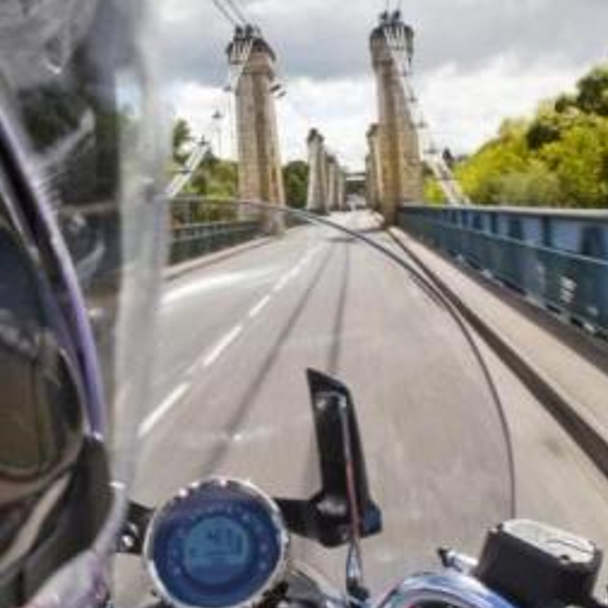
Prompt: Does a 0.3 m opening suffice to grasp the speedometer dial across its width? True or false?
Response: True

